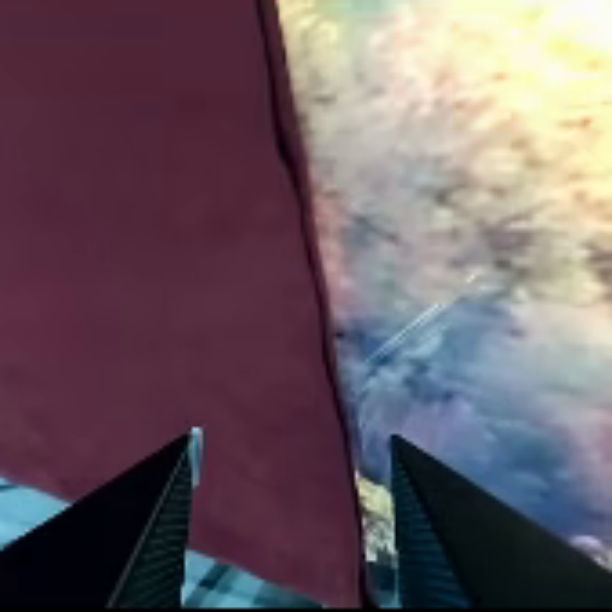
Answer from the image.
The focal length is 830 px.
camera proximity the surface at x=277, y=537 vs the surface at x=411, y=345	surface at x=411, y=345
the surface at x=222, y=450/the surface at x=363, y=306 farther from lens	surface at x=222, y=450
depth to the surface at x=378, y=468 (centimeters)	25.7
